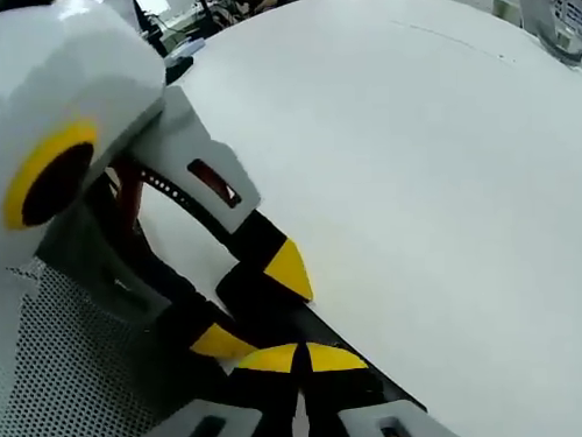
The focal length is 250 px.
line length the surface at [480, 321] to the surface at [220, 115] = 325 mm.
line length the surface at [296, 65] to the surface at [354, 117] = 156 mm.
line length the surface at [391, 244] to the surface at [285, 366] = 106 mm.
farther of the surface at [296, 65] and the surface at [354, 117] = The surface at [296, 65].
